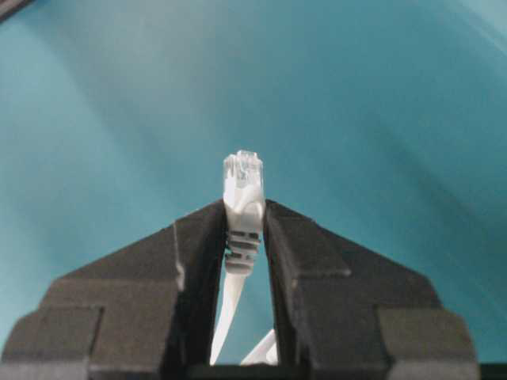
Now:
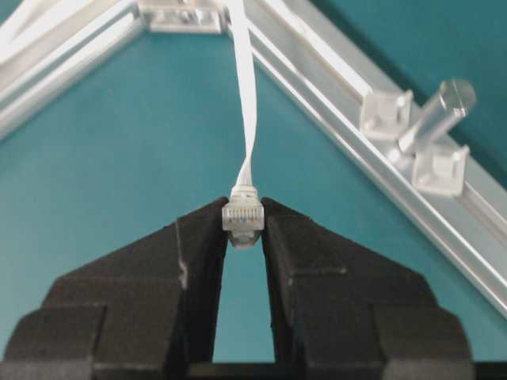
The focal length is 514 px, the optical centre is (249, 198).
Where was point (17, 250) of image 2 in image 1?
out of view
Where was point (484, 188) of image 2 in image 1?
out of view
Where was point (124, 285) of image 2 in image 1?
on the gripper
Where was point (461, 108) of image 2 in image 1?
out of view
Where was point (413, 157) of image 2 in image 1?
out of view
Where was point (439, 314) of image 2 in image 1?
on the gripper
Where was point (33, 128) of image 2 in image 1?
out of view
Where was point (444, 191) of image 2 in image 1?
out of view
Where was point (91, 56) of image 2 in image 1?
out of view
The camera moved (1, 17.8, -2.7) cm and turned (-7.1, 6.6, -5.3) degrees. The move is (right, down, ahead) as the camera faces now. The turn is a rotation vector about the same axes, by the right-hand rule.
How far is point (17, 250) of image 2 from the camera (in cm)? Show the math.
In image 1: out of view, so can't triangulate
Estimated depth ≈ 24.5 cm
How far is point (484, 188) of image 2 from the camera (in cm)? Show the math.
In image 1: out of view, so can't triangulate
Estimated depth ≈ 22.1 cm
